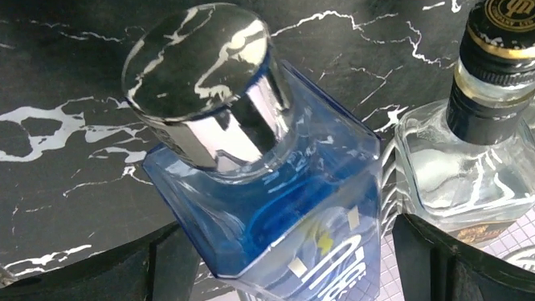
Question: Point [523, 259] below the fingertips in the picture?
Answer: Yes.

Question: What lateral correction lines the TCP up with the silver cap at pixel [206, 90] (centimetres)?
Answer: 1.4 centimetres to the left or so.

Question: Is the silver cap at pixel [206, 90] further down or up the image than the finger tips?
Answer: The silver cap at pixel [206, 90] is further up in the image.

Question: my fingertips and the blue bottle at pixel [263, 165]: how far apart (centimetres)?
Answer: That's about 6.5 centimetres.

